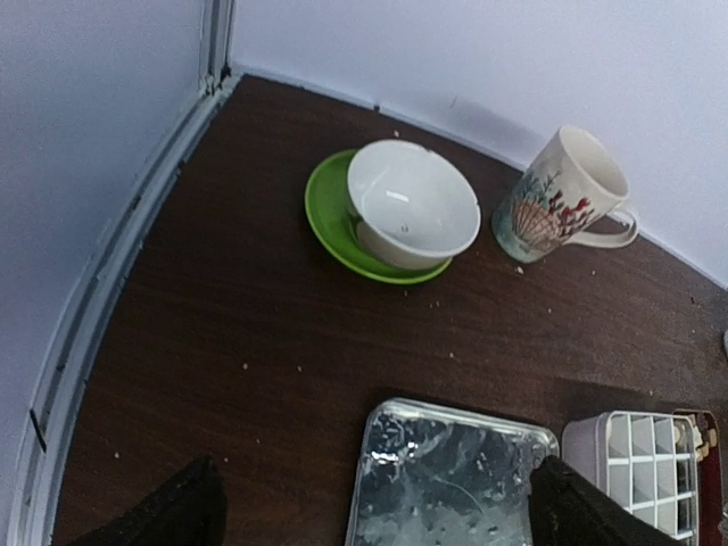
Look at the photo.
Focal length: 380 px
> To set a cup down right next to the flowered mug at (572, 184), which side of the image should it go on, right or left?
right
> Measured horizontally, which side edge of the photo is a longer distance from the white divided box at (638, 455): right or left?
left
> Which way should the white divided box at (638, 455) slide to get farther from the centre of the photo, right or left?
right
